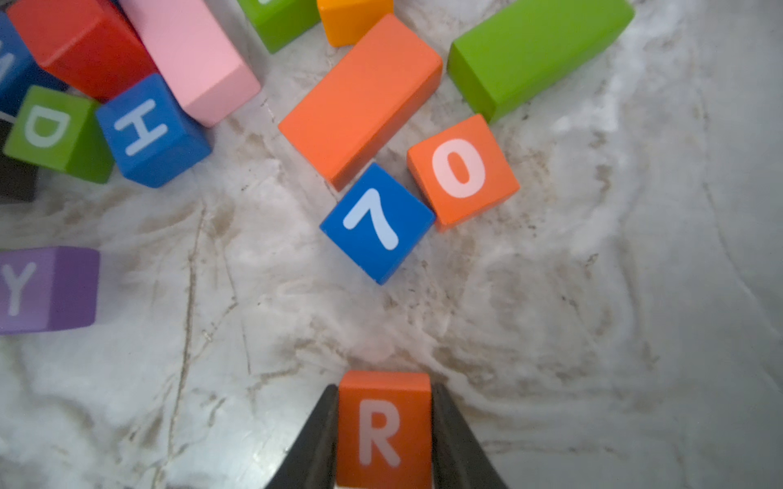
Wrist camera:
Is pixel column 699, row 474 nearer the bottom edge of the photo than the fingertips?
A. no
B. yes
B.
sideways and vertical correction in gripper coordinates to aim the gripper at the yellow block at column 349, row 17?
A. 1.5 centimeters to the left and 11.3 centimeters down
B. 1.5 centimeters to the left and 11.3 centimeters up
B.
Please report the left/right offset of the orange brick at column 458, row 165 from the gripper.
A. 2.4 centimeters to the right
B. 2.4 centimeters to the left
A.
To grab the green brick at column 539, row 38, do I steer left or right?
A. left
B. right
B.
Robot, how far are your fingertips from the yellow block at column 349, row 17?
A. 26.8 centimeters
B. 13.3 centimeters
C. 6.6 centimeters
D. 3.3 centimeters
B.
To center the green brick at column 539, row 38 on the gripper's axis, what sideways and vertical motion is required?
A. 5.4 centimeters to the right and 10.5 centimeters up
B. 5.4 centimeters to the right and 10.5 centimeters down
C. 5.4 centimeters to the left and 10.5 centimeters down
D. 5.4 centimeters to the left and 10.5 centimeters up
A.
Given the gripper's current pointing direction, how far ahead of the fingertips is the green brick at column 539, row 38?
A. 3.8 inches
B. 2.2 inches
B.
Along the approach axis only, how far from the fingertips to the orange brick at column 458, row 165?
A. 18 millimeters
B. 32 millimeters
B.
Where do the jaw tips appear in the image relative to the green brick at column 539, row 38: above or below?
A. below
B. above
A.
